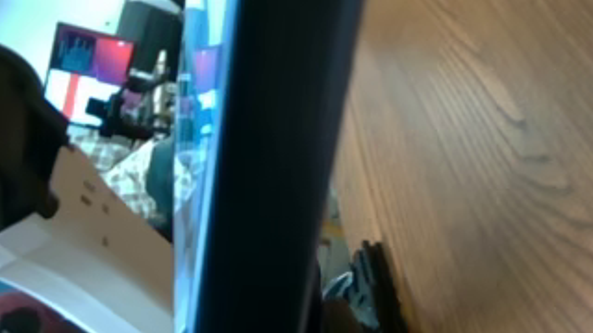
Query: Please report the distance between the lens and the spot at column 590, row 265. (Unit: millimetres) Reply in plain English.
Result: 352 mm, roughly.
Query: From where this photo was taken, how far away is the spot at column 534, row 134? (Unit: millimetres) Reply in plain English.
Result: Looks like 418 mm.
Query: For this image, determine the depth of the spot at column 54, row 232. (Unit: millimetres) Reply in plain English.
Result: Roughly 291 mm.
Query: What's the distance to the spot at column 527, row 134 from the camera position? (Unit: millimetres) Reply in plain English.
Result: 424 mm, roughly.
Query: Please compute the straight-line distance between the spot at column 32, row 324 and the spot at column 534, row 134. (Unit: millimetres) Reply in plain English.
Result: Straight line: 925 mm.
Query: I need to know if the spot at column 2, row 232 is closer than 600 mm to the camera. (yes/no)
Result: yes
